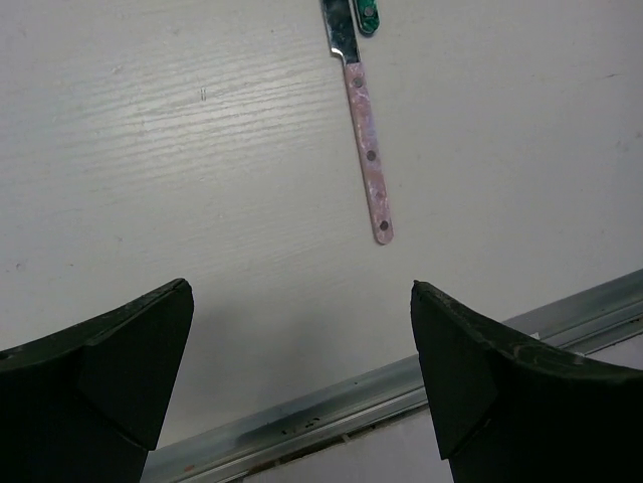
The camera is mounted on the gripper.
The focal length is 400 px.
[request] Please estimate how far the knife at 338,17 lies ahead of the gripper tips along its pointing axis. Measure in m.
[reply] about 0.182 m
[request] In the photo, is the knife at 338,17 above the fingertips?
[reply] yes
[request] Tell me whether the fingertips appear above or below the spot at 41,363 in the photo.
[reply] above
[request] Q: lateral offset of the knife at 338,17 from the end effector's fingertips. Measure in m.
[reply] 0.019 m to the right
